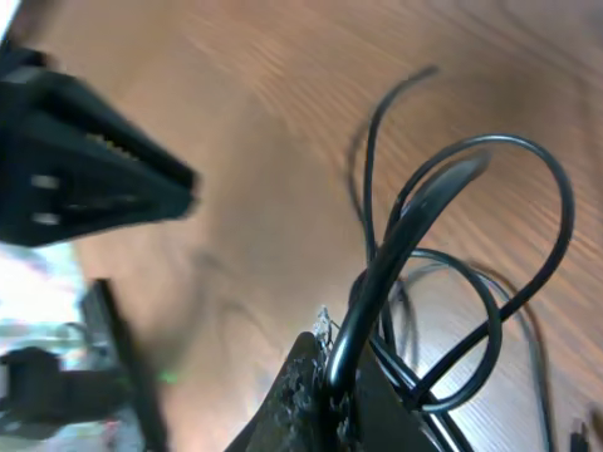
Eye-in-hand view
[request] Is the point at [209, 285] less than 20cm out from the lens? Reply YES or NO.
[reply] NO
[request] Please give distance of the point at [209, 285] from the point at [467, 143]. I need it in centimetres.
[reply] 35.3cm
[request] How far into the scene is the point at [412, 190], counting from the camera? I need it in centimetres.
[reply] 39.2cm
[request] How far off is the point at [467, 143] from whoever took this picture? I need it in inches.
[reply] 14.6in
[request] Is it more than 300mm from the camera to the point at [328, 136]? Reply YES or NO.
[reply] YES
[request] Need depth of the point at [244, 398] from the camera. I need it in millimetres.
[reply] 448mm
